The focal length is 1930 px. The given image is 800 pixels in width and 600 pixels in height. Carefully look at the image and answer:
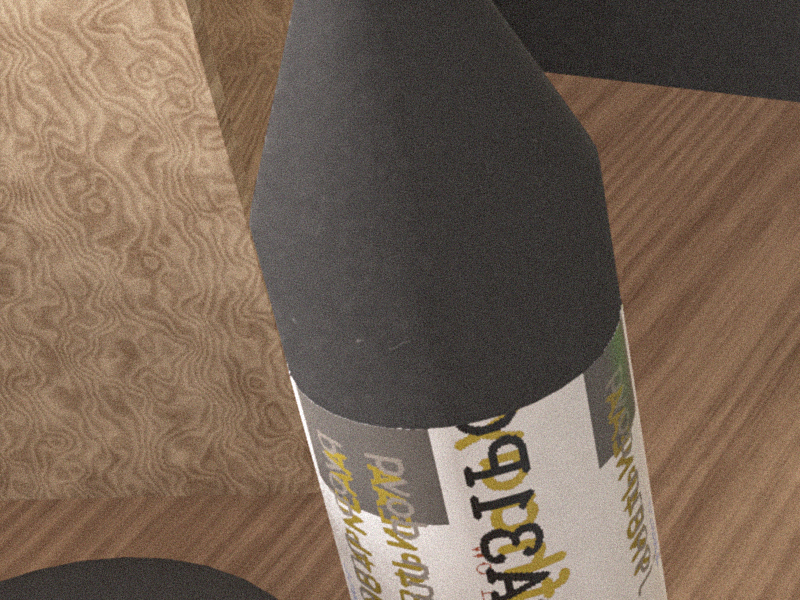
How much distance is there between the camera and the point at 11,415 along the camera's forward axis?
2.098 feet

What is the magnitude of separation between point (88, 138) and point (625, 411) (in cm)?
21.3

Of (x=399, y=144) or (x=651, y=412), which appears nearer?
(x=399, y=144)

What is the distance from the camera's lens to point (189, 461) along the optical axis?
2.088 ft

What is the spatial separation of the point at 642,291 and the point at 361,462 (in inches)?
11.69

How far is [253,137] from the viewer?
828 mm

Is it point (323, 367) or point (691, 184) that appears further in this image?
point (691, 184)

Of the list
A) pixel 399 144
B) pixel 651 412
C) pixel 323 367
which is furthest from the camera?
pixel 651 412

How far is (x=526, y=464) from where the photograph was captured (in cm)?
40.9

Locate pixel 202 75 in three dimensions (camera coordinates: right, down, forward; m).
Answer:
(-0.056, -0.064, 0.549)

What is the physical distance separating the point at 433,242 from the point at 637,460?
8.9 cm

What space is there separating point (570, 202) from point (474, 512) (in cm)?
7.1

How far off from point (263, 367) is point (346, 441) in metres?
0.20

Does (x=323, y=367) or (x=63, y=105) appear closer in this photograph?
(x=323, y=367)

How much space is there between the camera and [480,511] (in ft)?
1.36

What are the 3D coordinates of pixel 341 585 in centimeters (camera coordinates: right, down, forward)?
(-1.8, 8.8, 59.4)

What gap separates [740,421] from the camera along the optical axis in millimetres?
623

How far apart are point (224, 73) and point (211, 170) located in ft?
1.05

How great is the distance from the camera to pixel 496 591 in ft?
1.40

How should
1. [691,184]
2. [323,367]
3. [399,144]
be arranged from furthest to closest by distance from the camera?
[691,184] → [323,367] → [399,144]

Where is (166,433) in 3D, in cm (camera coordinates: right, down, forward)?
(-7.6, 4.4, 63.1)

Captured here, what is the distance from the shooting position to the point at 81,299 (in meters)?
0.60

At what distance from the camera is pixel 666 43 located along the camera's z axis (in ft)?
3.52
